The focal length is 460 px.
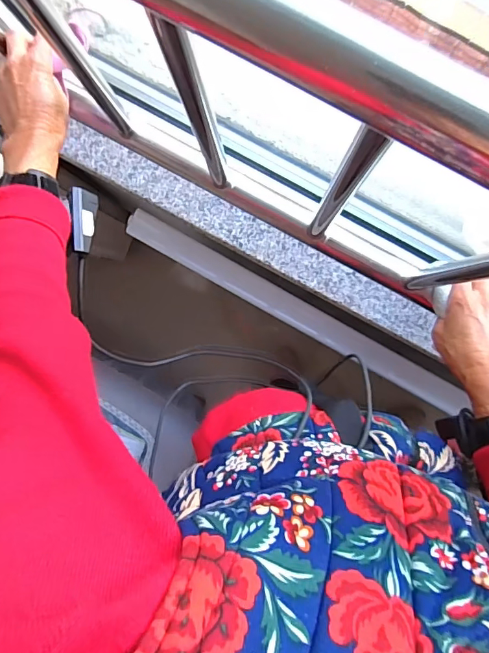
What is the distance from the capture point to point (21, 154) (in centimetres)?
42.1

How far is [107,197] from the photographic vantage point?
41.16 inches

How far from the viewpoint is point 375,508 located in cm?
25.7

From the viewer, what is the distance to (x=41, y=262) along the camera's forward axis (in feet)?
1.227

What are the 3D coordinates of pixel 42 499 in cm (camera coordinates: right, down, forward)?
(-9.3, 7.9, 21.2)

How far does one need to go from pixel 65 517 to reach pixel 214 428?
0.319 meters

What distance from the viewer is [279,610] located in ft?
0.607

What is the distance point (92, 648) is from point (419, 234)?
1.991 feet

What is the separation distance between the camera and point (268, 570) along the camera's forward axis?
0.196 meters

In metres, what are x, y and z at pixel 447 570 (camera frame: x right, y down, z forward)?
(0.103, 0.124, 0.234)

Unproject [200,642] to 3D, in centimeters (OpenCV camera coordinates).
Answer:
(-1.6, 11.4, 16.7)

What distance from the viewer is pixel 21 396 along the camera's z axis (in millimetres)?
257

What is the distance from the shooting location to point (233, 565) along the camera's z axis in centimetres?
19.3

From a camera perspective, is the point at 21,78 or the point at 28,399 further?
the point at 21,78

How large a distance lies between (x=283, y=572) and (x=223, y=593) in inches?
1.19

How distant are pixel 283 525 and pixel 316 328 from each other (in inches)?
23.93

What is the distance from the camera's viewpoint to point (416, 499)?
0.278 metres

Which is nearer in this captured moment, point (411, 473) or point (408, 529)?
point (408, 529)

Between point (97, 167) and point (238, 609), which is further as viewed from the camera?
point (97, 167)

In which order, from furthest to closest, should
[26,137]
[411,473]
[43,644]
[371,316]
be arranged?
[371,316]
[26,137]
[411,473]
[43,644]

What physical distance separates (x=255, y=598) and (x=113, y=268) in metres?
1.233

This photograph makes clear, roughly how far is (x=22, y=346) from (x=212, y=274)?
54.4 centimetres

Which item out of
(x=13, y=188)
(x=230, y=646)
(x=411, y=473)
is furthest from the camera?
(x=13, y=188)
